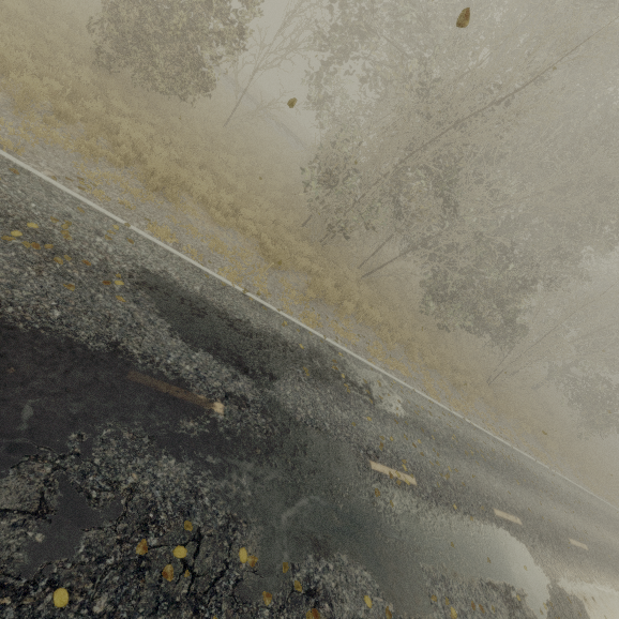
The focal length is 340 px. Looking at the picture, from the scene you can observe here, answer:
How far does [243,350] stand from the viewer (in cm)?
672

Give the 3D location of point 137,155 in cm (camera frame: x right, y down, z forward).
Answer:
(-481, -429, 953)

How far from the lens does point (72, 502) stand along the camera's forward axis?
338 cm

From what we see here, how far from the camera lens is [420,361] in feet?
46.4

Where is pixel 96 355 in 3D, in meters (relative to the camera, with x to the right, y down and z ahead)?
(-2.86, 0.61, 4.56)

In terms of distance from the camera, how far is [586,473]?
68.2 feet

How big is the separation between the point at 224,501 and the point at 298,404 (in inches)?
101

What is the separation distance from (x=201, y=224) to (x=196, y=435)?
6487mm

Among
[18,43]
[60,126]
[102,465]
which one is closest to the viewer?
[102,465]

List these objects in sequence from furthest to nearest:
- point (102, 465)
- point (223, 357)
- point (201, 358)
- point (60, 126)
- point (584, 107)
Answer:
point (584, 107) > point (60, 126) > point (223, 357) > point (201, 358) > point (102, 465)

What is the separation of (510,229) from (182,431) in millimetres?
19346

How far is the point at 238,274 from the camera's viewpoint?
9.08 meters

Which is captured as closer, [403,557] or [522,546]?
[403,557]

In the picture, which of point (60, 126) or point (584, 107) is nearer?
point (60, 126)

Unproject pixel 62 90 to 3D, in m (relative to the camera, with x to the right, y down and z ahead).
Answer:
(-6.80, -6.02, 9.36)

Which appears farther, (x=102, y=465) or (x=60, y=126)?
(x=60, y=126)

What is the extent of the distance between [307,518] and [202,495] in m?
1.76

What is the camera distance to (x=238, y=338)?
6.87 meters

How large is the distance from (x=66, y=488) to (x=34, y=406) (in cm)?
97

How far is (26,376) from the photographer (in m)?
3.83

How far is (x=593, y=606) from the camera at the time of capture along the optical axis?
968 cm

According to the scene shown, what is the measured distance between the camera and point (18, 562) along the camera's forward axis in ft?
9.49

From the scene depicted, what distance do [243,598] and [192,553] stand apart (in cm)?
80
